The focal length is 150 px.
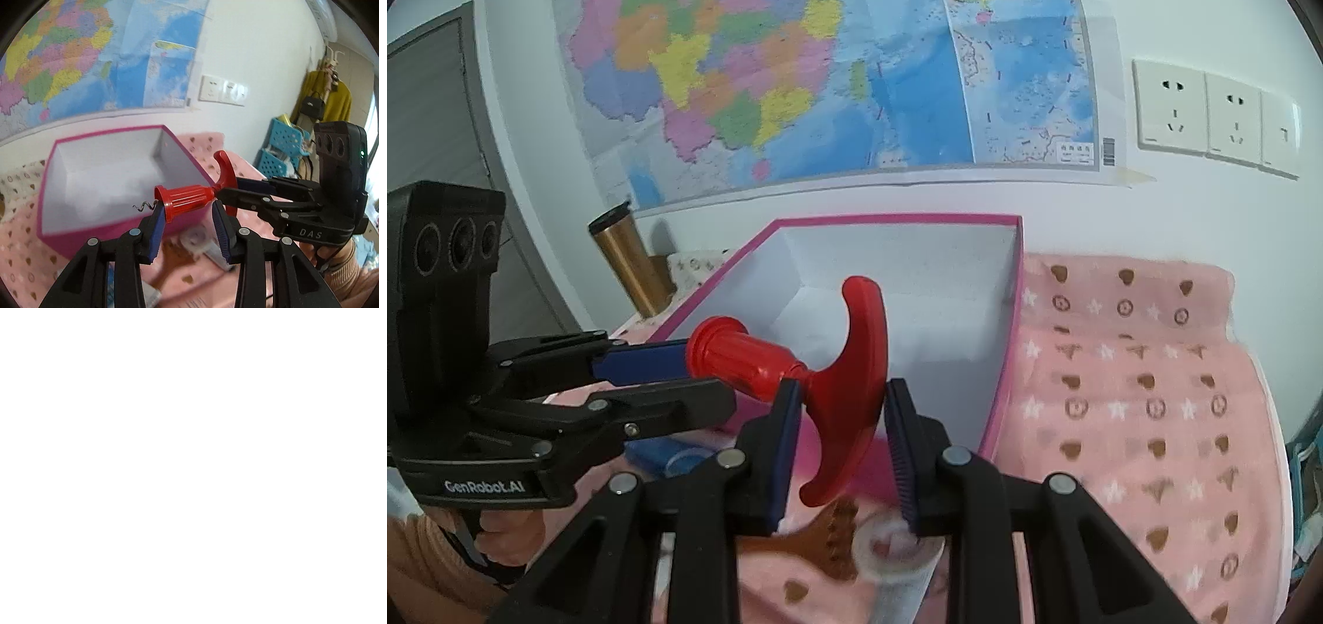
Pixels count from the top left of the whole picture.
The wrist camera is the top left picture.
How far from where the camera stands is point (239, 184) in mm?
164

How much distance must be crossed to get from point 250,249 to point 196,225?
0.238m

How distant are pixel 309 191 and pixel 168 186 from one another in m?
0.297

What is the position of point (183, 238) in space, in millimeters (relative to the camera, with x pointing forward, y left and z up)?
(254, 11, -139)

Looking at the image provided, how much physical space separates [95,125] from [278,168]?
922mm

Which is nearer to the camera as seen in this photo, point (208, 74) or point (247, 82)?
point (208, 74)

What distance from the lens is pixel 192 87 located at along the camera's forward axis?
391mm

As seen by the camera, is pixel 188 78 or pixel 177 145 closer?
pixel 177 145

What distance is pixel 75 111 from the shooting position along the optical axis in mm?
250

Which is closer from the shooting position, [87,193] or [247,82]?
[87,193]

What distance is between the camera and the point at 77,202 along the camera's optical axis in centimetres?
24.5

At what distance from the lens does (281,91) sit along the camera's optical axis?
25.51 inches

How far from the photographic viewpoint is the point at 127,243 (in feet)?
0.214

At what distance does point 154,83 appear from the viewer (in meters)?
0.326

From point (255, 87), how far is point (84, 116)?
0.638 meters

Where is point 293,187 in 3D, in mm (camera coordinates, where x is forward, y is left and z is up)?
(143, -125, -26)

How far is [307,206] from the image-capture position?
0.099 metres
